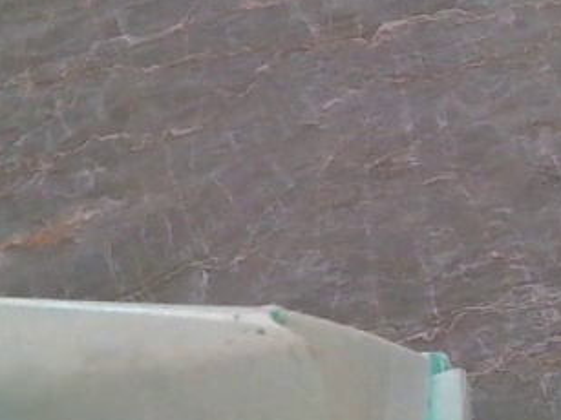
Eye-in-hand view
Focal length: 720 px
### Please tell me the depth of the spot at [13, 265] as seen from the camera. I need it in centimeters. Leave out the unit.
28.3

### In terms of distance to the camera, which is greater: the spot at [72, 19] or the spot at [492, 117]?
spot at [72, 19]

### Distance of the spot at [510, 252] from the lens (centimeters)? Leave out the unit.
22.1

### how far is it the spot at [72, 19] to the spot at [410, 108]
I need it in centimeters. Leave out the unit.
18.2

